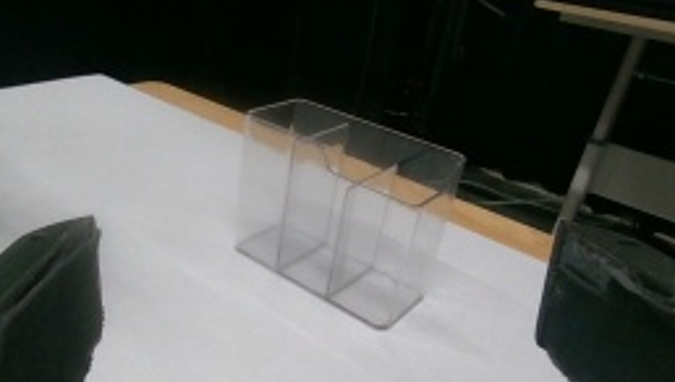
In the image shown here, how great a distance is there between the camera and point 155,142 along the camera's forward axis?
55.2cm

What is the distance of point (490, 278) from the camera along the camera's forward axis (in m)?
0.425

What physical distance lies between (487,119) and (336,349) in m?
2.011

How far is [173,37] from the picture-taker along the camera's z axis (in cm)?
158.8

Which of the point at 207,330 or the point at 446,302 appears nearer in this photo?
the point at 207,330

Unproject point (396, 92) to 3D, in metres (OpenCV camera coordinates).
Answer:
(0.179, -0.309, 1.866)

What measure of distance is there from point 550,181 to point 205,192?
193.0 centimetres

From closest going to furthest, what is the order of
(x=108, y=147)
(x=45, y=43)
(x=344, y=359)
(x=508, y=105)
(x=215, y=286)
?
(x=344, y=359), (x=215, y=286), (x=108, y=147), (x=45, y=43), (x=508, y=105)

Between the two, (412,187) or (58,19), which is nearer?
(412,187)

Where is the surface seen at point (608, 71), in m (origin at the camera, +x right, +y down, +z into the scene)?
(0.857, -0.378, 1.970)

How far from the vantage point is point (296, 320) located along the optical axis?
0.341 meters

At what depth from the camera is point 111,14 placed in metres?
1.368

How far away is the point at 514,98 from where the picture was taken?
215.1cm

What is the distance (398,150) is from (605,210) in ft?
6.182

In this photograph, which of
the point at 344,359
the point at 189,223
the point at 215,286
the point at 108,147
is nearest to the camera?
the point at 344,359

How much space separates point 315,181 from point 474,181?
6.513 feet

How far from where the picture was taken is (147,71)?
1547 mm

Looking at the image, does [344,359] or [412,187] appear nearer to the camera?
[344,359]

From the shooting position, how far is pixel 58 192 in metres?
0.432

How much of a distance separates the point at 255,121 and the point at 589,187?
4.980 ft

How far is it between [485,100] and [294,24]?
2.819ft

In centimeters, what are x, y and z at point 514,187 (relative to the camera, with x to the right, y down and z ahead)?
(65.5, -1.1, 225.3)

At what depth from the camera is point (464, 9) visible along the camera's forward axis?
1.645 m
